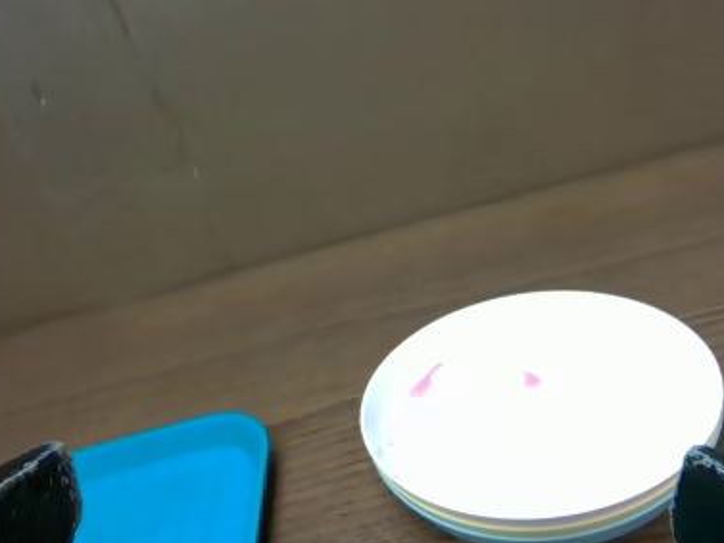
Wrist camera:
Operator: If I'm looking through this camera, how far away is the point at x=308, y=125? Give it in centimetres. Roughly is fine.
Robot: 58 centimetres
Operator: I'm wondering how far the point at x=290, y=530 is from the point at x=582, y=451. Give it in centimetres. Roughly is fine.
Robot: 16 centimetres
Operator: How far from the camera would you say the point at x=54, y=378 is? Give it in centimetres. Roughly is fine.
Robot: 57 centimetres
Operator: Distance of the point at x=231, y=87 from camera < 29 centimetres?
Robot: No
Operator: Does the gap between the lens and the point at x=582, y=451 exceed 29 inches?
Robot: No
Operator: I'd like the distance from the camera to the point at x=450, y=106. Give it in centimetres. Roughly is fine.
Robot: 58 centimetres
